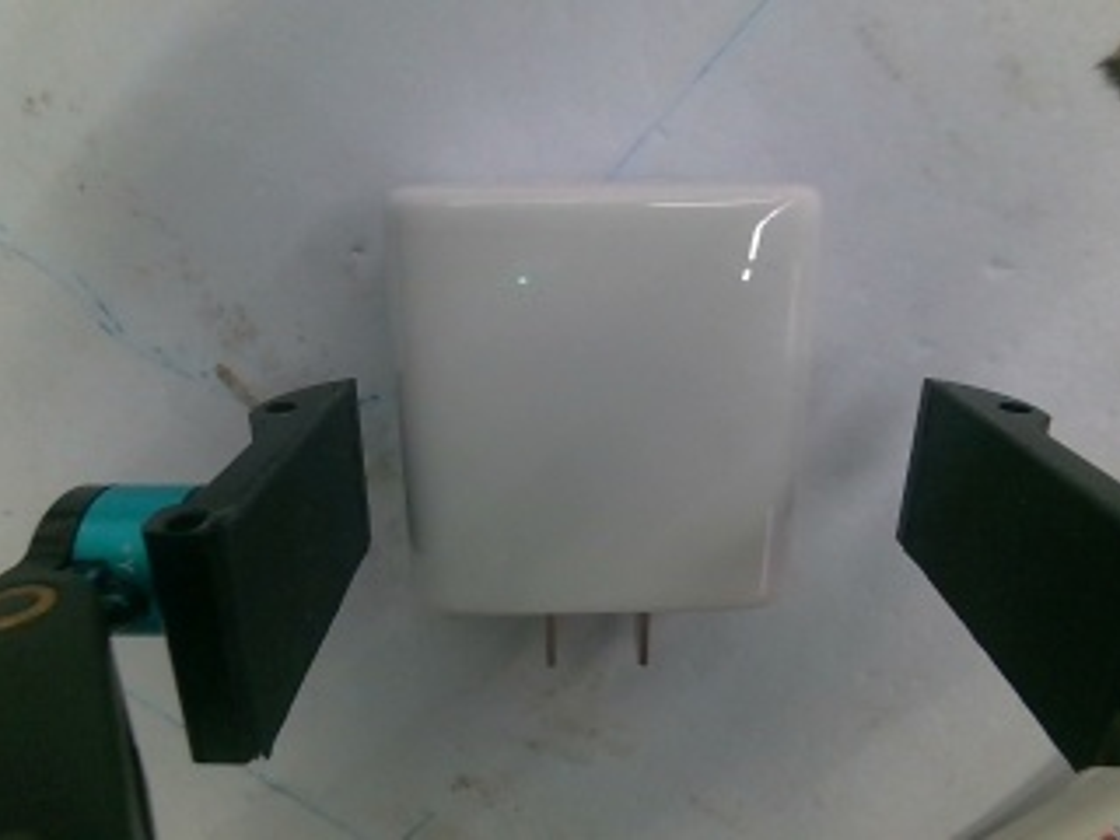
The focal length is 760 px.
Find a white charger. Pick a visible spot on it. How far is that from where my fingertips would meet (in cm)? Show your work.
Where the fingertips would meet: pixel (632, 470), depth ≈ 11.4 cm
White charger: pixel (600, 306), depth ≈ 7.8 cm
Forward = object depth - fingertip depth = 7.8 - 11.4 = -3.6 cm
Right of the fingertips ≈ -0.6 cm
Down from the fingertips ≈ -1.9 cm
Straight-line distance = √(forward² + right² + down²) = √((-3.6)² + (-0.6)² + (-1.9)²) = 4.1 cm
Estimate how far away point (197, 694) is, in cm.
6.6
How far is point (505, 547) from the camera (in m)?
0.085
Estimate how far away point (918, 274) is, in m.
0.105
